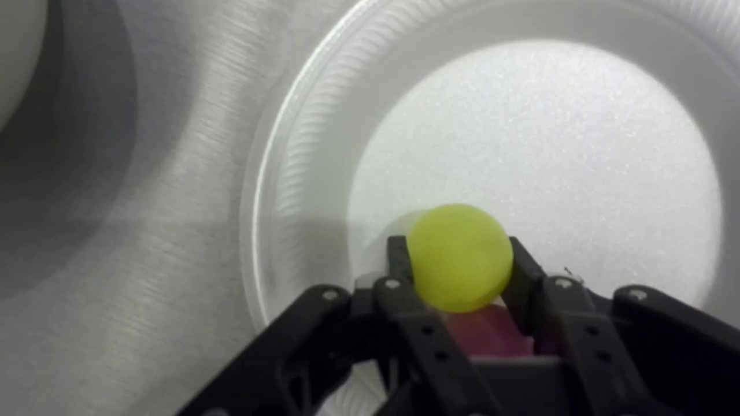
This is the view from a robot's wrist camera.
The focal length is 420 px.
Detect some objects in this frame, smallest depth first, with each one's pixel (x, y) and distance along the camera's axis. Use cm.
1. pink object: [489, 331]; 14.8 cm
2. white foam plate: [602, 135]; 17.8 cm

